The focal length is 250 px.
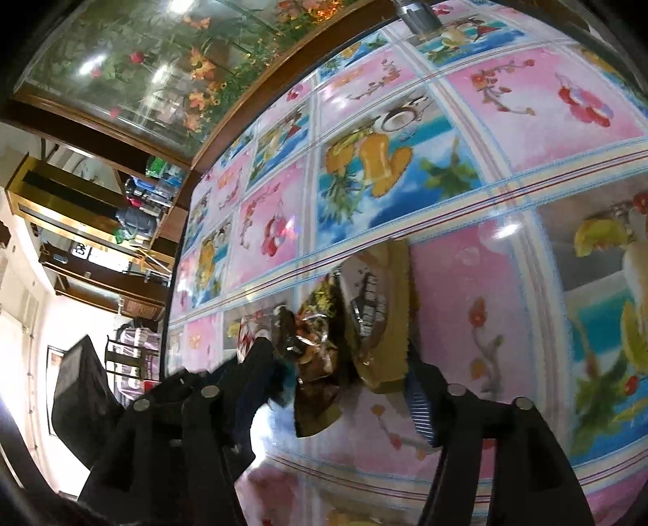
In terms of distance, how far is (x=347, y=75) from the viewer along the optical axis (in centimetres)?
25.3

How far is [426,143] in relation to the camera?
0.147m

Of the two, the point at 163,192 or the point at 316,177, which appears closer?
the point at 316,177

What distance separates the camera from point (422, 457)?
0.095 meters

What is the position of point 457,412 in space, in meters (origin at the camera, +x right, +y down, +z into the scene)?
(0.041, 0.043, 0.064)

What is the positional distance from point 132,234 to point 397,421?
7.088 feet

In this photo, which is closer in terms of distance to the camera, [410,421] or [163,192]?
[410,421]

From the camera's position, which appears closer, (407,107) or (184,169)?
(407,107)

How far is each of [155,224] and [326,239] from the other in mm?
1890

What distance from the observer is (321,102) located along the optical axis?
0.892 ft

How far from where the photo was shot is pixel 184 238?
0.538m

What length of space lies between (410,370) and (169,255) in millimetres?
2300

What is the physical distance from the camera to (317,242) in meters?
0.191

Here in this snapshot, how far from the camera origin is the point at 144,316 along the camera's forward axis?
11.440ft

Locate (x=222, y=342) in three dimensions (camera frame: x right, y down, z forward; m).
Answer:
(-0.121, 0.072, 0.256)

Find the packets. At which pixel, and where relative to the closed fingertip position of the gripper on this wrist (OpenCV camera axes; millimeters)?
(365, 324), offset (14, -16, -22)

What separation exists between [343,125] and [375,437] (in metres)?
0.265

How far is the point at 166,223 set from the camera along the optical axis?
1403mm
